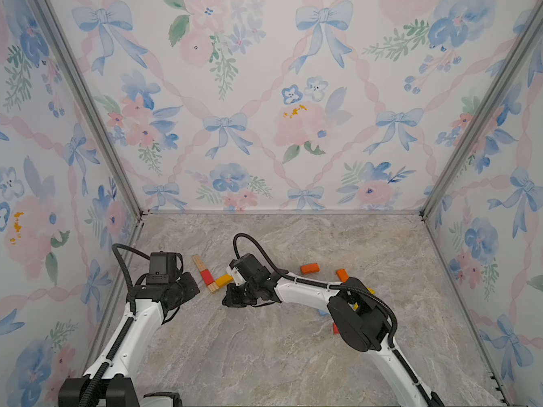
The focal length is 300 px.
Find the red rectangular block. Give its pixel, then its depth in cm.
(207, 277), 103.5 cm
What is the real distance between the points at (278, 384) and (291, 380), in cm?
3.6
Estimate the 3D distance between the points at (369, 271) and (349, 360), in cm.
33.2
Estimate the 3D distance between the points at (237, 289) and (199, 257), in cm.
26.3
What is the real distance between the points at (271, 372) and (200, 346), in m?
0.220
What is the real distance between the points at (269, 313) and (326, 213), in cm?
51.8
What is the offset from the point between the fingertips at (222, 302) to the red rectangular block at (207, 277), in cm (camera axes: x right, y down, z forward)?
-6.1, -7.4, 6.8
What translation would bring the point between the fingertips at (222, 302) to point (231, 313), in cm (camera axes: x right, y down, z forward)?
3.1, 3.1, -1.1
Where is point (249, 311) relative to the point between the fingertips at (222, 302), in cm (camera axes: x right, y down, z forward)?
8.7, 2.6, -0.6
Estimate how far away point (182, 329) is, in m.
0.926
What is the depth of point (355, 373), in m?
0.846
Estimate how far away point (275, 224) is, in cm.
119.5
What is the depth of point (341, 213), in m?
1.246
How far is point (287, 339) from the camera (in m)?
0.906
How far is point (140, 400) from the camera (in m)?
0.443
